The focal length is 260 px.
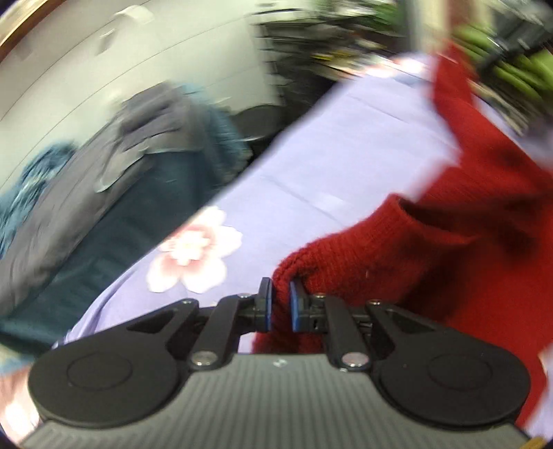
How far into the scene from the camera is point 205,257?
1.156ft

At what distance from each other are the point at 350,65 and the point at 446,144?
0.63m

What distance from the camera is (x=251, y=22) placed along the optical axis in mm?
1052

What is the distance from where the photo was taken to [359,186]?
0.34 metres

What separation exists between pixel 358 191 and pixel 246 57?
48.37 inches

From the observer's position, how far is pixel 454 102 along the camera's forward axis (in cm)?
31.7

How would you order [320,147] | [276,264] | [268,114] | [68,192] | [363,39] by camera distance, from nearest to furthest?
[276,264] → [320,147] → [68,192] → [363,39] → [268,114]

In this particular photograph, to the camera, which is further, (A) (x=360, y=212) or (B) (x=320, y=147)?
(B) (x=320, y=147)

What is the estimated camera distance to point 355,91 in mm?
453

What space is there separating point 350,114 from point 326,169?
0.13 m

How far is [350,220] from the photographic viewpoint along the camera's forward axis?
31.9 centimetres

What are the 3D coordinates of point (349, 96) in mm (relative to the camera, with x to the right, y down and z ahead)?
(132, -244, 448)

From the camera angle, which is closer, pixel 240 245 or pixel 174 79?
pixel 240 245

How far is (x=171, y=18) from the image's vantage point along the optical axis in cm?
86.9

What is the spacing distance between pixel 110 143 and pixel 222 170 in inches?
15.87

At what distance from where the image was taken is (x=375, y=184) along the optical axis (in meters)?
0.34

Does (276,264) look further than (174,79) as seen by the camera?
No

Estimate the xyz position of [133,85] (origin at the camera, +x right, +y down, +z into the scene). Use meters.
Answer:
(-0.750, -0.692, 1.017)

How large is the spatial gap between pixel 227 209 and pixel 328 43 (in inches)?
31.57

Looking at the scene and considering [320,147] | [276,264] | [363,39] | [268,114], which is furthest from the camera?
[268,114]

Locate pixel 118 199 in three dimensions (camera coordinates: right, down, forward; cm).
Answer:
(-46.2, -6.6, 62.7)

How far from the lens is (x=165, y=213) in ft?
2.43

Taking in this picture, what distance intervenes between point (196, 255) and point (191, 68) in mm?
1171
